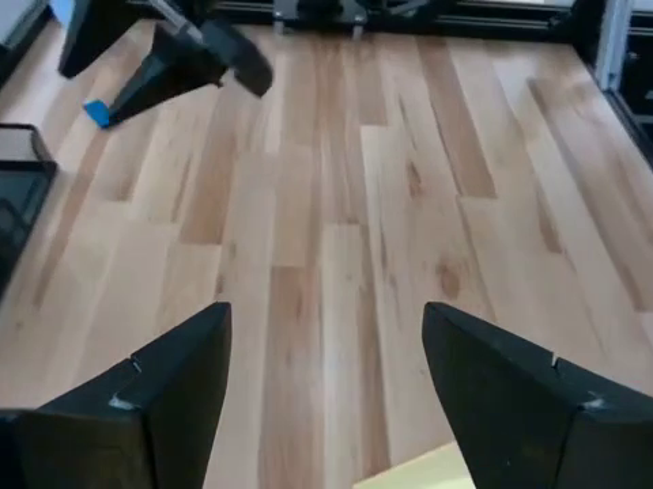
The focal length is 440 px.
Input: The point at (x=333, y=107) — depth? Measure in inches.
Output: 20.1
Input: what depth is the point at (x=495, y=406) at
Measure in inches.
Output: 3.1
Input: Which is farther out, the point at (x=384, y=467) or the point at (x=280, y=190)?
Output: point at (x=280, y=190)
Input: How far from the camera would you say the point at (x=240, y=177) is? Measure in inches.
Output: 17.0
